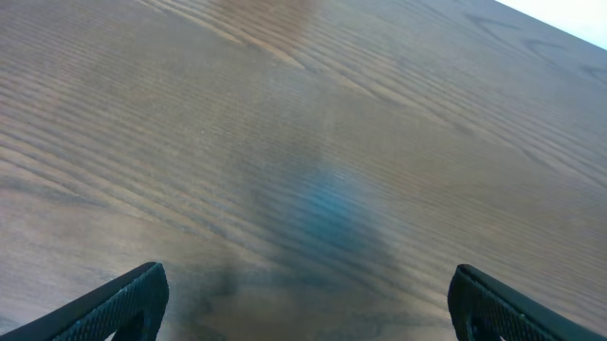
Camera distance of the point at <420, 215>? I need it in cm. 24.0 cm
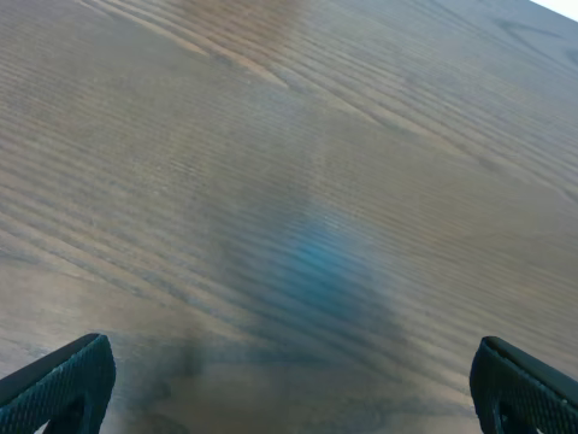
Camera distance of the point at <242, 44>? I need it in cm. 30.2 cm
